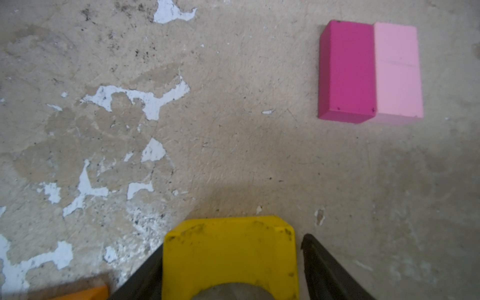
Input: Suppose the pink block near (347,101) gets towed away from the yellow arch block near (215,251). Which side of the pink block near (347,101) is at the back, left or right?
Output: Left
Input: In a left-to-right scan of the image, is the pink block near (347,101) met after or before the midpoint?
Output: After
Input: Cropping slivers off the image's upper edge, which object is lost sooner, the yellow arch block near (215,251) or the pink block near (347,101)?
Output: The pink block
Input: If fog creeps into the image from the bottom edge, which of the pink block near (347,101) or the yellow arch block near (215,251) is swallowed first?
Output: The yellow arch block
